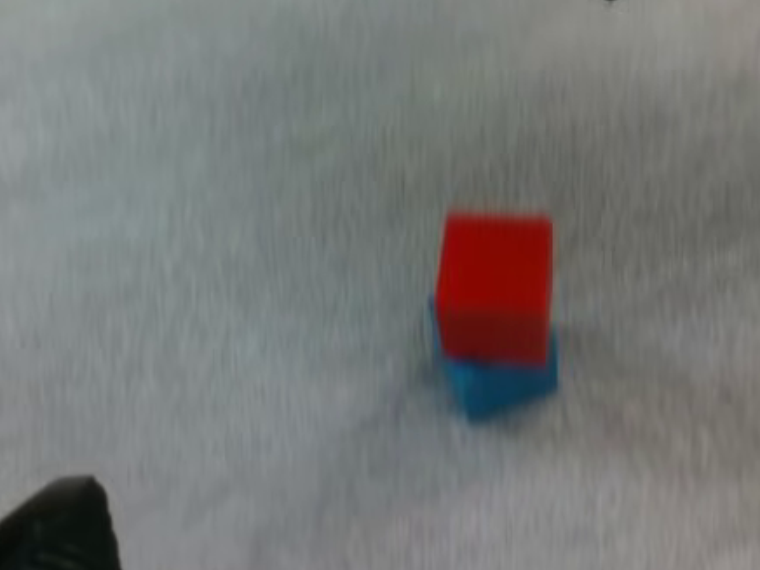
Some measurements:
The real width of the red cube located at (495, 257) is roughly 3.5 centimeters.
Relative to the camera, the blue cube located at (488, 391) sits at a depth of 36.2 centimeters.
